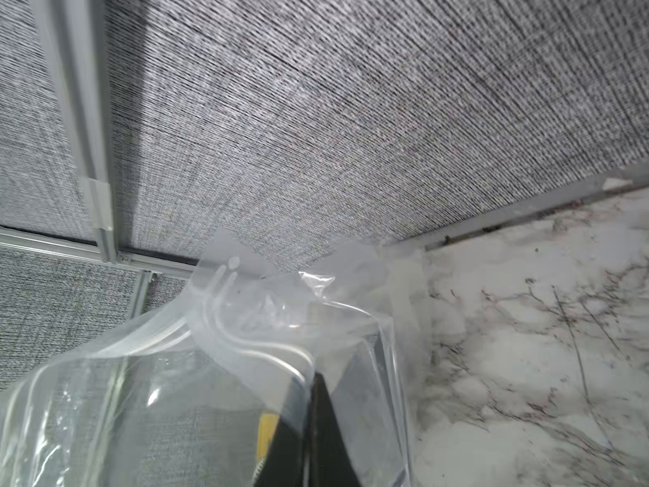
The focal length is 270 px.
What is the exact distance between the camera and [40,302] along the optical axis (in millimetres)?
597

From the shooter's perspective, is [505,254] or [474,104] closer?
[474,104]

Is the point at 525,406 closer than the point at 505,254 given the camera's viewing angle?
Yes

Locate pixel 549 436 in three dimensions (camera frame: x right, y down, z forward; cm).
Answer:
(22.5, 18.1, 29.4)

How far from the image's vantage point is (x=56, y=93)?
199 mm

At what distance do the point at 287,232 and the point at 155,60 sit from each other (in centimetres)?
31.3

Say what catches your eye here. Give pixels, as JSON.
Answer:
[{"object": "zip seal", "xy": [222, 303]}]

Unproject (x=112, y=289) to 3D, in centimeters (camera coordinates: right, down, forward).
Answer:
(-55.8, 11.4, 68.4)

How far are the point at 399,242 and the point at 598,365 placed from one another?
263 mm

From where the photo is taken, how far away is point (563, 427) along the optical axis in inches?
11.30

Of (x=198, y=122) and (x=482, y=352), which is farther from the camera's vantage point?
(x=482, y=352)

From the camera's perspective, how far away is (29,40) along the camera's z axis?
0.18 m

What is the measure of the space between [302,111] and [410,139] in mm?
98

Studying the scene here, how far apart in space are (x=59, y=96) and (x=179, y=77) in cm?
10.2

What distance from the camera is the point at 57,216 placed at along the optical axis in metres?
0.50

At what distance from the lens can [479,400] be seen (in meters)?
0.35

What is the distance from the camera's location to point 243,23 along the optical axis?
16.1 cm

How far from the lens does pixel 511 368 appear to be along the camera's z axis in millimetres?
331
